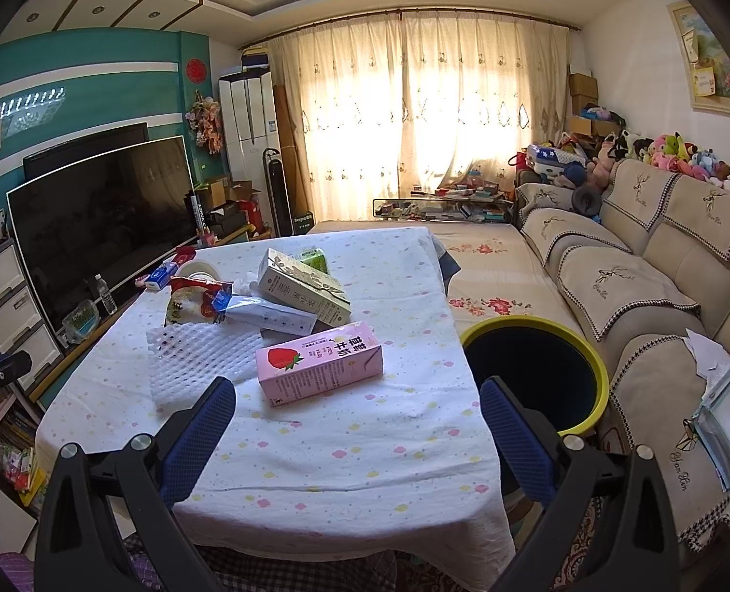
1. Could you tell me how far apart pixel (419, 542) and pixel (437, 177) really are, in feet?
approximately 9.8 ft
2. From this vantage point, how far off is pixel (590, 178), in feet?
approximately 5.4 ft
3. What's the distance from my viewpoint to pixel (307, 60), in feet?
approximately 7.4 ft
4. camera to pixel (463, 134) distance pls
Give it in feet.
approximately 8.0 ft
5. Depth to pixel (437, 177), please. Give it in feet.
approximately 9.0 ft
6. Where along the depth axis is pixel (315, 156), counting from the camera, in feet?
approximately 9.3 ft
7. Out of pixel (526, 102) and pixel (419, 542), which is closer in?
pixel (419, 542)
